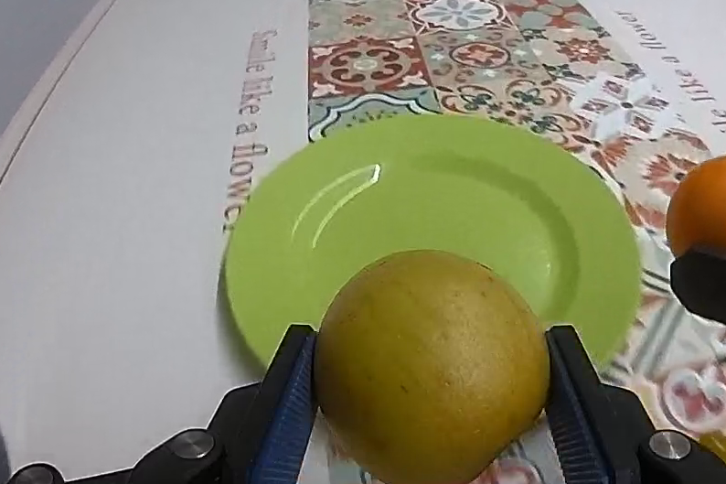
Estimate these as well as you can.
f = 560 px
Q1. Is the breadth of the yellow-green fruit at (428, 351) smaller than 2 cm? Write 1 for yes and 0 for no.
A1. 0

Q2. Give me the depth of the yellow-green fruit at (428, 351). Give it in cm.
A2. Roughly 9.4 cm.

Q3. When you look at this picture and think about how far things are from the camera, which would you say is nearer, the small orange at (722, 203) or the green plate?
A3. It's the small orange.

